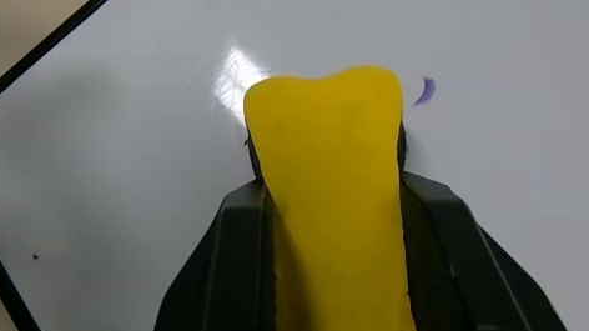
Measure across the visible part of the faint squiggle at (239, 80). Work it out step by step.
True size ≈ 1.5 cm
Endpoints: (226, 108), (250, 59)
Size in pixels = √((250 − 226)² + (108 − 59)²) = 55 px
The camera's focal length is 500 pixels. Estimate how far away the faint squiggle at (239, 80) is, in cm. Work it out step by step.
Depth = focal length × true size ÷ size in pixels = 500 × 1.5 ÷ 55 = 13.6 cm
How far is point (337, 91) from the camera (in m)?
0.104
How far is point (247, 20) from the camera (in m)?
0.136
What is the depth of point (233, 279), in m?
0.067
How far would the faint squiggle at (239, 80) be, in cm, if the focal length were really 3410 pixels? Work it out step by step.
Depth = focal length × true size ÷ size in pixels = 3410 × 1.5 ÷ 55 = 93.0 cm
